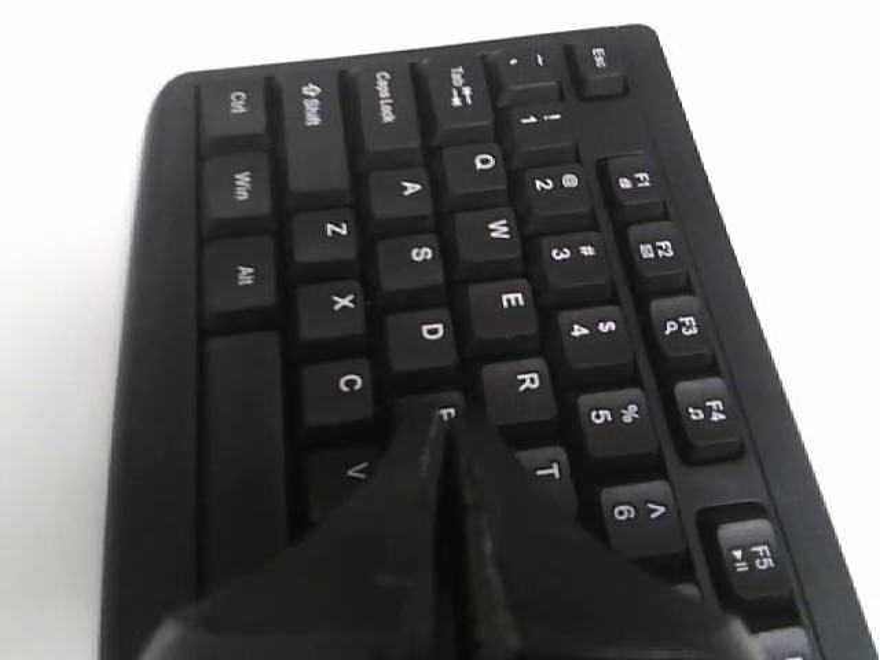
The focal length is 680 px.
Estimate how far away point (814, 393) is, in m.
0.164
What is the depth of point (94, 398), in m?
0.158
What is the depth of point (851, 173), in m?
0.189
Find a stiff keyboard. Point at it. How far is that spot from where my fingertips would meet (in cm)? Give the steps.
Where the fingertips would meet: pixel (447, 493), depth ~ 12.0 cm
Stiff keyboard: pixel (172, 343), depth ~ 15.1 cm
Forward = object depth - fingertip depth = 15.1 - 12.0 = 3.1 cm
Right of the fingertips ~ -6.0 cm
Down from the fingertips ~ -2.5 cm
Total distance = sqrt(forward**2 + right**2 + down**2) = sqrt(3.1**2 + (-6.0)**2 + (-2.5)**2) = 7.2 cm
